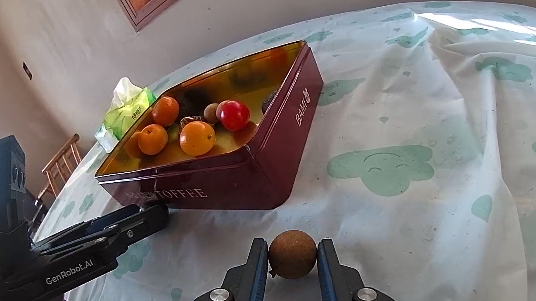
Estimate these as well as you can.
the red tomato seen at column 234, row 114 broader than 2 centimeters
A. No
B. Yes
B

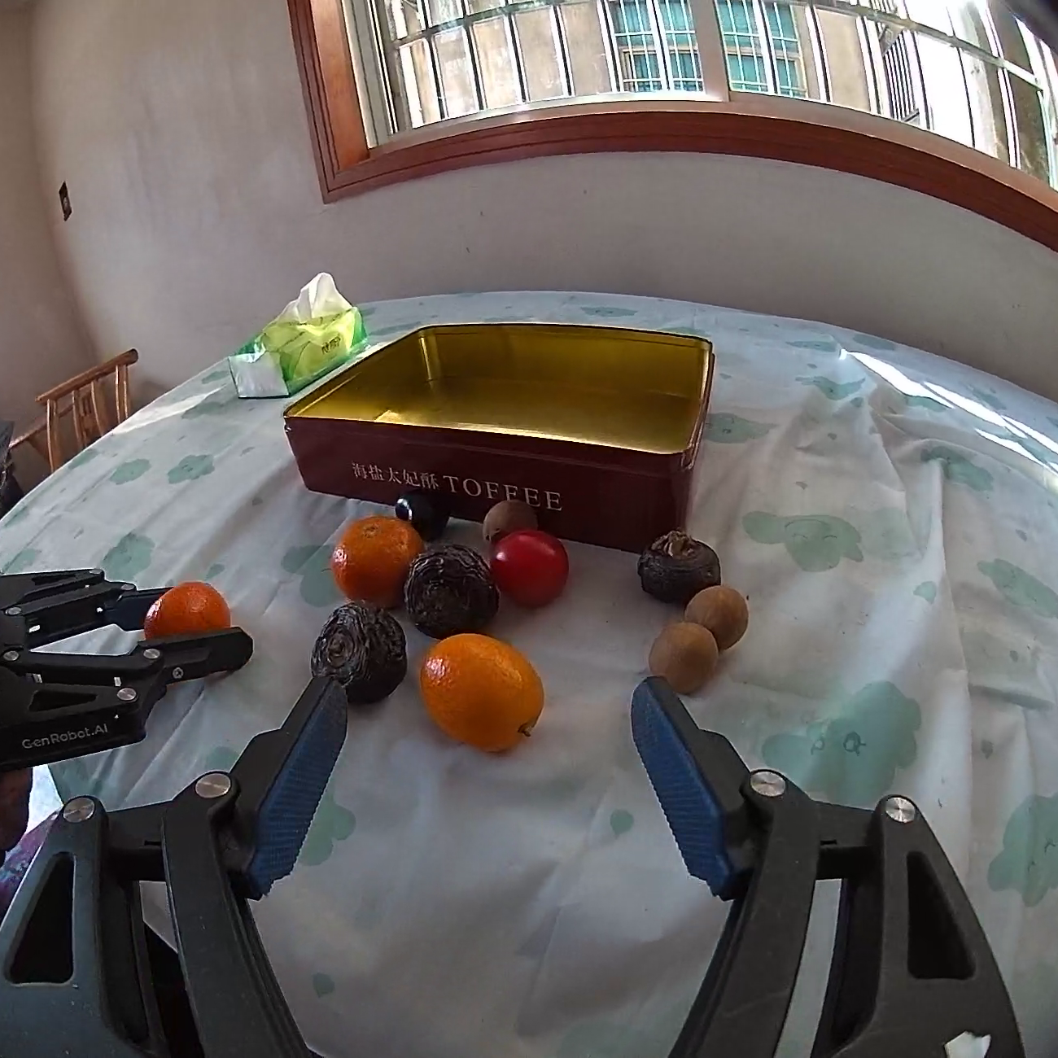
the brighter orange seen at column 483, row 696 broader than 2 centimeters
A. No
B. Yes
B

